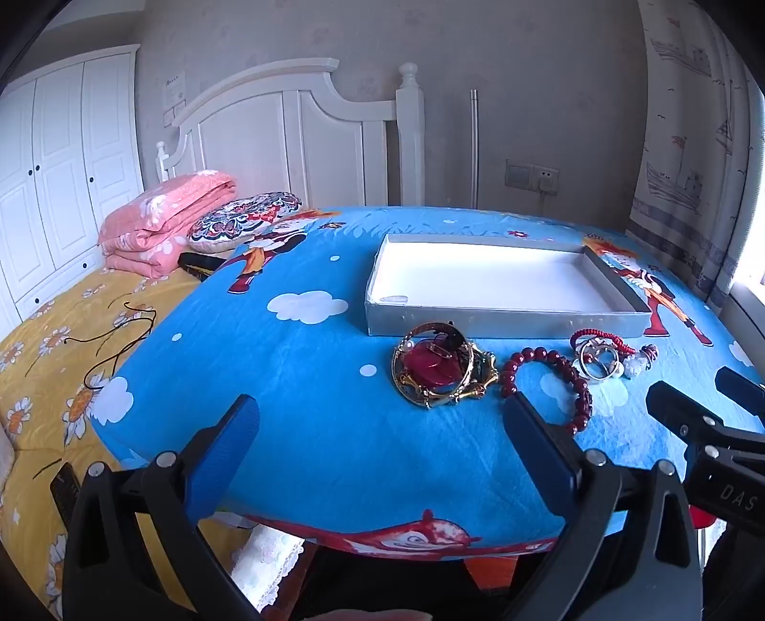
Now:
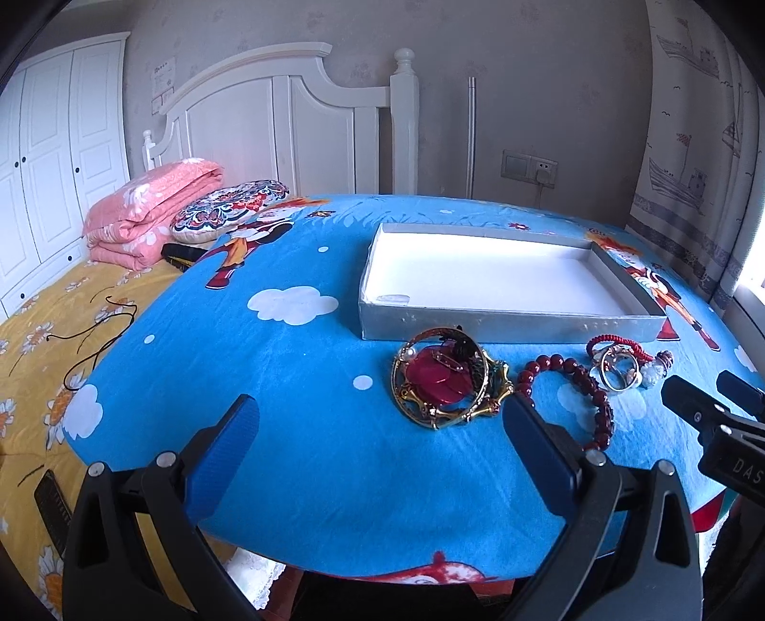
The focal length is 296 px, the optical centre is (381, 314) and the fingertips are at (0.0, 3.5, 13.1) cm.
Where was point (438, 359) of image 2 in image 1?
[431, 349]
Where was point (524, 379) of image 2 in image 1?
[509, 367]
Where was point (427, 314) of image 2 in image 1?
[423, 312]
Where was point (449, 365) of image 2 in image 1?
[440, 354]
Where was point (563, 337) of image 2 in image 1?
[549, 333]
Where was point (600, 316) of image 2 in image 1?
[585, 313]
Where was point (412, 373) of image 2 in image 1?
[409, 361]
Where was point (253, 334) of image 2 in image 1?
[273, 333]
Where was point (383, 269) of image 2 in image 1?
[388, 275]
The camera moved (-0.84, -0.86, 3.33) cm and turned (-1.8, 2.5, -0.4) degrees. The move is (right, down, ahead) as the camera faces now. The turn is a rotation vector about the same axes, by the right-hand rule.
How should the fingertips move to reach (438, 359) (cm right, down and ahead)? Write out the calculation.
Match in image 1: (431, 349)
Lens distortion: small
Corrected for the turn = (431, 349) rotated by (1.8, -2.5, 0.4) degrees = (417, 340)
Parallax in x = 417 - 438 = -21 px
Pixels from centre = 417 - 381 = 36 px
Depth = (focal length · move right - pixels from centre · move ahead) / parallax = (296 · (-0.84) - 36 · 3.33) / (-21) = (-248.64 - 119.88) / (-21) = -368.52 / (-21) = 17.5 cm
Right of the camera = (x - centre x) · depth / focal length = (438 - 381) · 17.5 / 296 = 3.4 cm
Down from the camera = (y - centre y) · depth / focal length = (359 - 314) · 17.5 / 296 = 2.7 cm
From the fingertips = (right, down, depth) - fingertips = (3.4, 2.7, 17.5) - (0.0, 3.5, 13.1) = (3.4, -0.8, 4.4) cm
Is that point where the fingertips would close? no
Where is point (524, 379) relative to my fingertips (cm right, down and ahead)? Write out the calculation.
Match in image 1: (509, 367)
Lens distortion: too large to triangulate
Depth ≈ 17.5 cm
Right of the camera ≈ 9.4 cm
Down from the camera ≈ 4.3 cm
From the fingertips = (right, down, depth) - fingertips = (9.4, 4.3, 17.5) - (0.0, 3.5, 13.1) = (9.4, 0.8, 4.4) cm
Is that point where the fingertips would close? no
